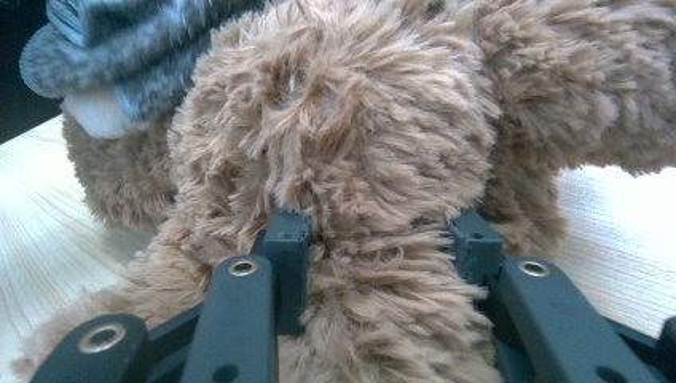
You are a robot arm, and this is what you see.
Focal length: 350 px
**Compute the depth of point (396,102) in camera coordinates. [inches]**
3.1 inches.

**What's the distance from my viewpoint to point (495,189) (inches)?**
Roughly 4.0 inches from the viewpoint.

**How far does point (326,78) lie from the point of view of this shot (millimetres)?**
I'd say 82 millimetres.

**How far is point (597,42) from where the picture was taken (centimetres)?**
8.2 centimetres, roughly.

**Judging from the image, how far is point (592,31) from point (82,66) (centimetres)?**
approx 17.4 centimetres

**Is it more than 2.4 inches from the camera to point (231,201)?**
yes

